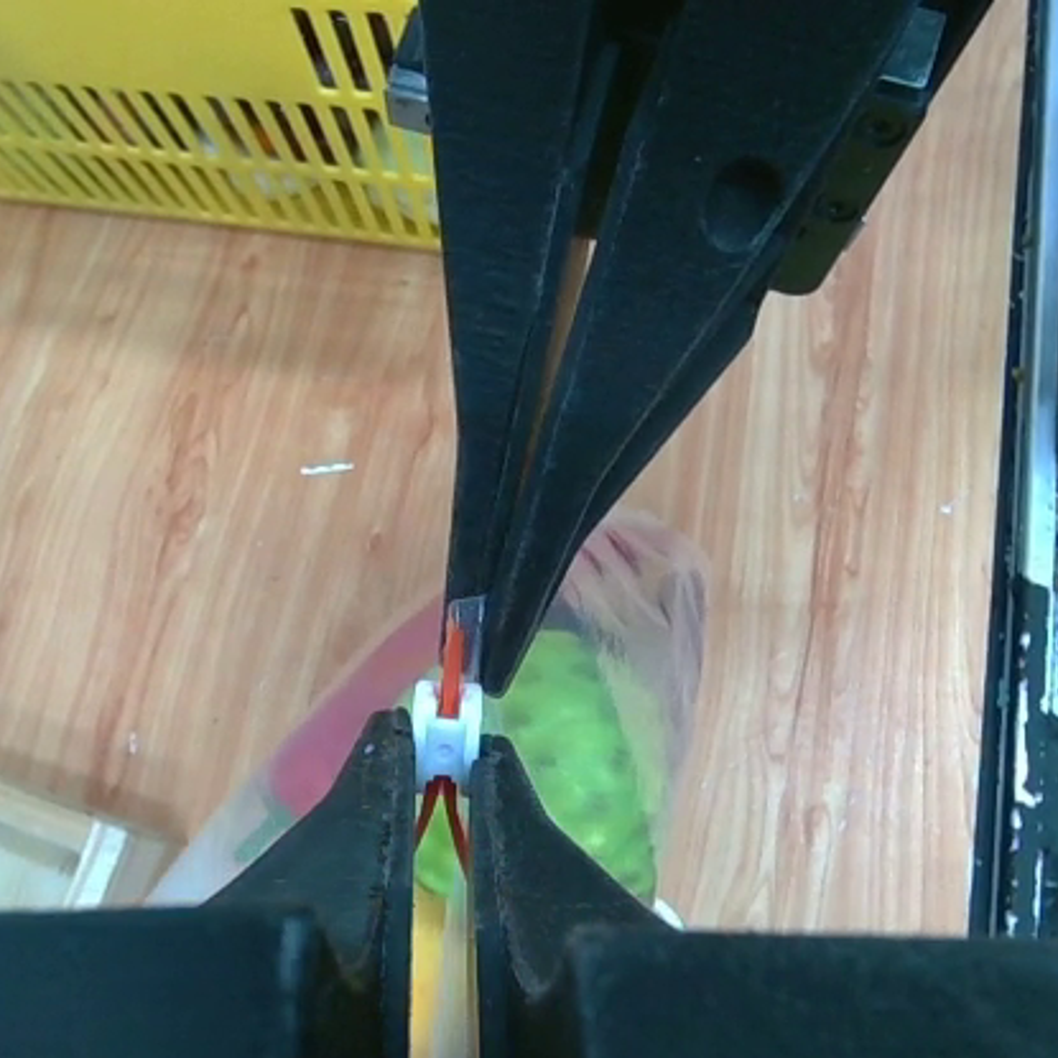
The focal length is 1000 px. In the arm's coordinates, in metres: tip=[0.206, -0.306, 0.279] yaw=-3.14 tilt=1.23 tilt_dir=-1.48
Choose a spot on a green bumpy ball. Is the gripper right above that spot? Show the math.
Green bumpy ball: at (562, 720)
Going straight down, the gripper lands at: (610, 892)
Error right in the picture: about 0.005 m (measured in the arm's xy plane; from this camera angle, the point appears left of the landing spot)
Error up in the picture: about 0.026 m
Picture right, in the arm's axes = (cos(yaw), sin(yaw)) = (cos(-3.14), sin(-3.14)) = (-1.000, -0.002)
Picture up, in the arm's axes = (-sin(yaw), cos(yaw)) = (0.002, -1.000)
Move = error right * picture right + error up * picture up = 0.005 * (-1.000, -0.002) + 0.026 * (0.002, -1.000) = (-0.005, -0.026) m
New position = tip + move = (0.206, -0.306) + (-0.005, -0.026) = (0.201, -0.332) m
Length of the move = sqrt((-0.005)^2 + (-0.026)^2) = 0.026 m
Lined up (within 0.02 m)? 0.026 >= 0.02, so no
